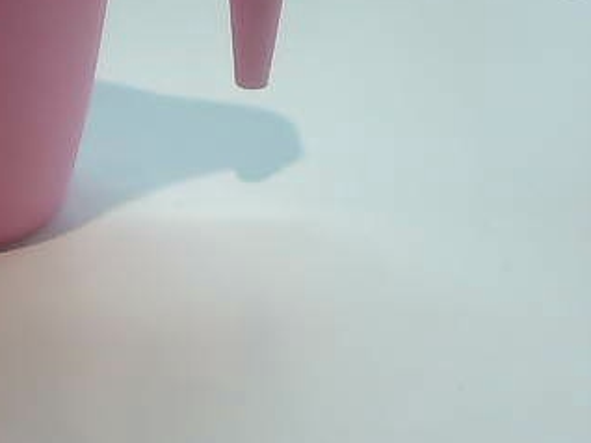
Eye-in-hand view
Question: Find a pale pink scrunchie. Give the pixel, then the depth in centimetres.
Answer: The camera can't see the pale pink scrunchie from here.

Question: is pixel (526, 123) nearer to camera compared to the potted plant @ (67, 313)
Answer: I can't answer that: there isn't a potted plant in the photo.

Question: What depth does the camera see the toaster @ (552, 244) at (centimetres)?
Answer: I can't see the toaster here.

